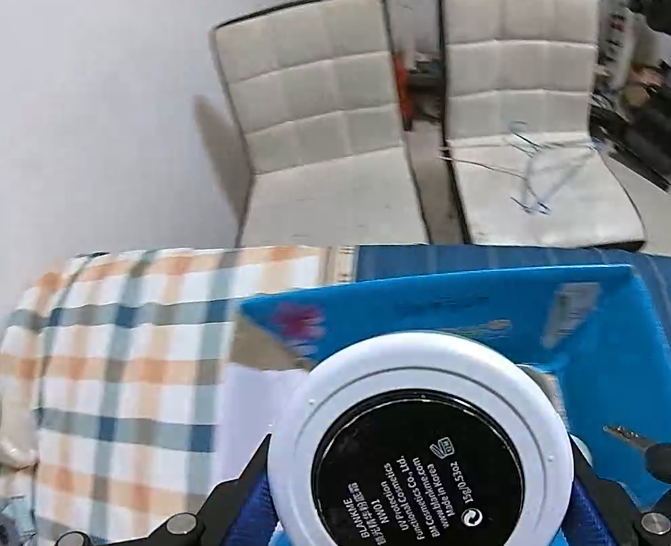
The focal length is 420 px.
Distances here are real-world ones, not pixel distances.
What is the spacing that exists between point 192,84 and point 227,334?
2.762 ft

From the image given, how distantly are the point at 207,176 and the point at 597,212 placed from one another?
101.0 centimetres

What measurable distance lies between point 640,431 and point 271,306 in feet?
1.014

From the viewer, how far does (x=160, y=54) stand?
0.850 m

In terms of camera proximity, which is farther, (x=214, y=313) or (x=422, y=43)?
(x=422, y=43)

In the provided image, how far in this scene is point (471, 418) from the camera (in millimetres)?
88

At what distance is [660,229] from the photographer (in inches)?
47.75

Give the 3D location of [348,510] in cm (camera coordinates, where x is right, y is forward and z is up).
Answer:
(0.1, 9.1, -5.7)

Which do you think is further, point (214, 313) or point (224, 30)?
point (224, 30)

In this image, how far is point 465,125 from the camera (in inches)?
38.15

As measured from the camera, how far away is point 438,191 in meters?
1.355

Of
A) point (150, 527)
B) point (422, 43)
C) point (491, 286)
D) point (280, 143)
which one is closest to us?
point (491, 286)

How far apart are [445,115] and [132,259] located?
0.778 metres

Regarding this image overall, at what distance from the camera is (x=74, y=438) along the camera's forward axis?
0.427m

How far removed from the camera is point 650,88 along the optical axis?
1226 mm

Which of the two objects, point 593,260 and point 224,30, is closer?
point 593,260

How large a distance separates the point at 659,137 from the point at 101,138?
180.2 cm

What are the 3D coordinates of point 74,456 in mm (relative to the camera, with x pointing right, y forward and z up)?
(-341, 414, -208)

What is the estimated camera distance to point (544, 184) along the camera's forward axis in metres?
0.868

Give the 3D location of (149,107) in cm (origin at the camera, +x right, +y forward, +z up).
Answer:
(-44.5, 85.4, 38.9)

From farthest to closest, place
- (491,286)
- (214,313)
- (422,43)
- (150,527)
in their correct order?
1. (422,43)
2. (214,313)
3. (150,527)
4. (491,286)

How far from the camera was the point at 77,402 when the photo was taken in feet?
1.474

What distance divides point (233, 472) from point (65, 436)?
0.323m
